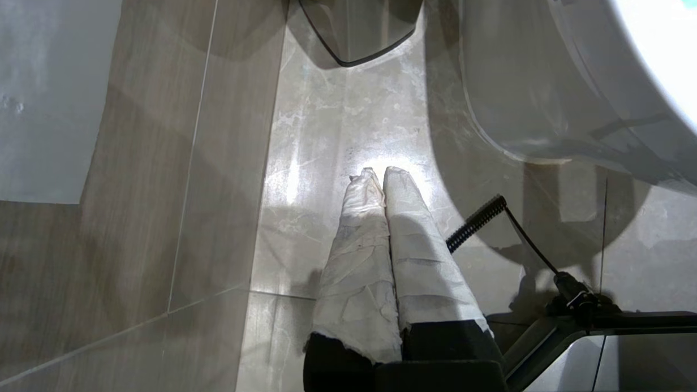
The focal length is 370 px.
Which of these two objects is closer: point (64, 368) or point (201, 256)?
point (64, 368)

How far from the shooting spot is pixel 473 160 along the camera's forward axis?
0.697 metres

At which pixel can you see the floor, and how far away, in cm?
(333, 123), 70.1 cm

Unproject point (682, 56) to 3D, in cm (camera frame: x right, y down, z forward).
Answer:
(22.9, -9.6, 25.2)

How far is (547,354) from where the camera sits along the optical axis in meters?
0.414

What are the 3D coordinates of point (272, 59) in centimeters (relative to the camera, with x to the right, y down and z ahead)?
(-13.4, -24.7, 66.5)

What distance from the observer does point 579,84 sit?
36.4 cm

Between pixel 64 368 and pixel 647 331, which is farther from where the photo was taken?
pixel 647 331

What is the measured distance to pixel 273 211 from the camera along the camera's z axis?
0.677 m

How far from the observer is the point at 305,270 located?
26.16 inches

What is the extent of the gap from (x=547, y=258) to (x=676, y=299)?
0.244 m

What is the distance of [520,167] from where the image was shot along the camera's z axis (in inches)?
27.45

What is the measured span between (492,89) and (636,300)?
0.473 metres

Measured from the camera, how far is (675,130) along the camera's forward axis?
10.18 inches

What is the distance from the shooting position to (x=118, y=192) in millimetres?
293

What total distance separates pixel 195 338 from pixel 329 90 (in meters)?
0.483

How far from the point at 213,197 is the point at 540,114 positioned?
471mm

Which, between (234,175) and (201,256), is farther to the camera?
(234,175)
